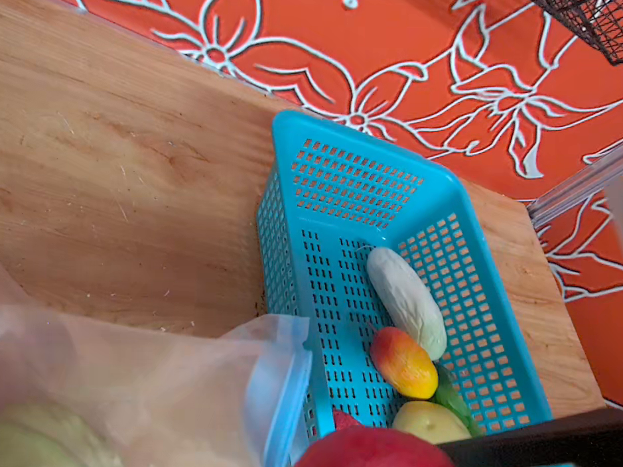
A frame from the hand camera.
**Question:** Compare the spot at pixel (72, 164) with the spot at pixel (544, 330): which one is closer to the camera?
**Answer:** the spot at pixel (72, 164)

**Question:** Any idea how far the spot at pixel (72, 164) is from the spot at pixel (79, 75), in centimetres?
**Answer:** approximately 10.7 cm

**Question:** What is the distance between the camera and the spot at pixel (79, 75), in centimetres?
**Answer:** approximately 43.9 cm

**Question:** The spot at pixel (245, 259) is how far from the camera, in centimetres?
**Answer:** approximately 44.7 cm

**Question:** I'd like to know which is nearer the camera: the spot at pixel (138, 290) or the spot at pixel (308, 105).
**Answer:** the spot at pixel (138, 290)

**Question:** Where along the depth axis is the spot at pixel (59, 267), counting from the camera, in centimetres?
**Answer:** approximately 33.5 cm

